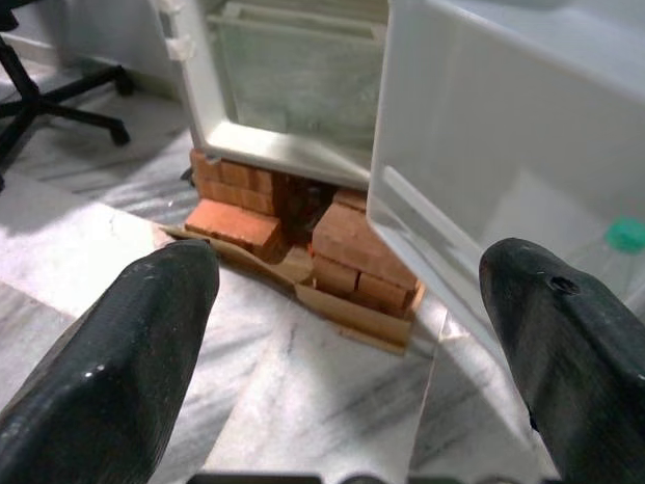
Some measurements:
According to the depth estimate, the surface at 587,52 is 31.3 centimeters from the camera.
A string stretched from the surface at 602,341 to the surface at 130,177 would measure 131.5 centimeters.
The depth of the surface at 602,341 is 6.1 centimeters.
